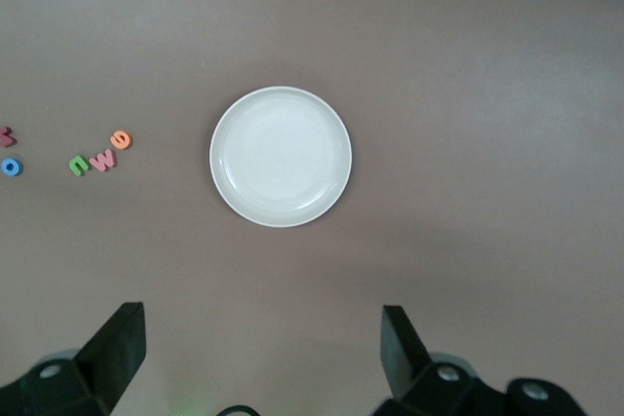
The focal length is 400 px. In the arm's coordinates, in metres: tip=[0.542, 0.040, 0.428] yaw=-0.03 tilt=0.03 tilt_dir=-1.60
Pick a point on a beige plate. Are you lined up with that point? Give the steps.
Beige plate: pixel (281, 155)
Where the gripper would land: (282, 164)
Gap right in the image ~ -0.001 m
Gap up in the image ~ 0.013 m
Image right, in the arm's axes = (cos(yaw), sin(yaw)) = (cos(-0.03), sin(-0.03)) = (1.000, -0.030)
Image up, in the arm's axes = (-sin(yaw), cos(yaw)) = (0.030, 1.000)
Move = gap right * image right + gap up * image up = -0.001 * (1.000, -0.030) + 0.013 * (0.030, 1.000) = (-0.001, 0.013) m
Goal = tip + move = (0.542, 0.040) + (-0.001, 0.013) = (0.541, 0.053) m
Length of the move = sqrt((-0.001)**2 + 0.013**2) = 0.013 m
Lined up (within 0.02 m)? 0.013 < 0.02, so yes
